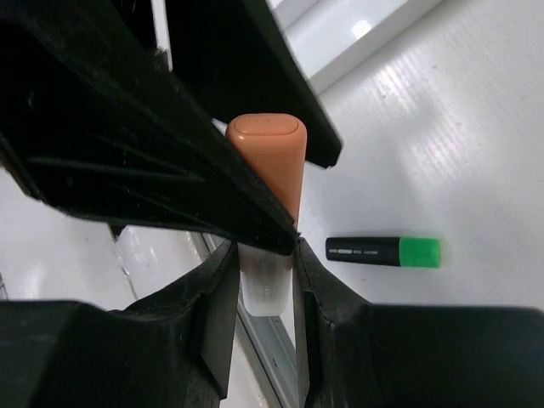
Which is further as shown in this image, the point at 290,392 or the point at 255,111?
the point at 290,392

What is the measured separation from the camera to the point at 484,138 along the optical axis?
27.9 cm

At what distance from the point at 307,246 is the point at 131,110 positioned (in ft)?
0.27

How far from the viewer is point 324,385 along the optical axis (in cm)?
6.0

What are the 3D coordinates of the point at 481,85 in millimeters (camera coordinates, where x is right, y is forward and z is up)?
(170, 277, 98)

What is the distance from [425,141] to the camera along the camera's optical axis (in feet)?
0.98

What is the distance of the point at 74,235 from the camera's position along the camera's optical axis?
0.55 m

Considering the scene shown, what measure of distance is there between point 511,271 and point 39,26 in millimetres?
331

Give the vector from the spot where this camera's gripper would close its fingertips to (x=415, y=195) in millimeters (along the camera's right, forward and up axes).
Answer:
(131, 157, 25)

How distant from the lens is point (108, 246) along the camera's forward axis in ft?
1.68

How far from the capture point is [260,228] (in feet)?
0.34

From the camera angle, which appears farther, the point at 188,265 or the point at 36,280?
the point at 36,280

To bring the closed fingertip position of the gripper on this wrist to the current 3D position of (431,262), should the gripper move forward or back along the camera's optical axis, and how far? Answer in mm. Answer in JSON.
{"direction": "forward", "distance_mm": 140}

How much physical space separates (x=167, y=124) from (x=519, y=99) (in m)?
0.30

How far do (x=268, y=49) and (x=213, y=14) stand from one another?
21mm

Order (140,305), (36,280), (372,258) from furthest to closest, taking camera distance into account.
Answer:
1. (36,280)
2. (372,258)
3. (140,305)

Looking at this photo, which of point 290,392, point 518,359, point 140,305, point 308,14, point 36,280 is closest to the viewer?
point 518,359

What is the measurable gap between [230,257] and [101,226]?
478mm

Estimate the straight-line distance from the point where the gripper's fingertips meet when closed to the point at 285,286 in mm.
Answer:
21

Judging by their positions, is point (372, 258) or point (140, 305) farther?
point (372, 258)

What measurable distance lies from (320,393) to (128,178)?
3.19 inches

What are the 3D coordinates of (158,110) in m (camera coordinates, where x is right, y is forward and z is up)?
(-0.028, 0.077, 0.021)

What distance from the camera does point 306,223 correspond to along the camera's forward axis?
358mm

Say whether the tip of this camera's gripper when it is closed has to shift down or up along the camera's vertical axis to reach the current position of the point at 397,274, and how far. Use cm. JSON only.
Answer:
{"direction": "down", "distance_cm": 5.1}

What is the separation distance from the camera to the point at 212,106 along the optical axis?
0.14 metres

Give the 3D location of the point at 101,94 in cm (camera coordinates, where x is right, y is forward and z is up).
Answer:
(-4.3, 8.0, 2.6)

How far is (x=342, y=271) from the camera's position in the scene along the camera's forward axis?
13.43 inches
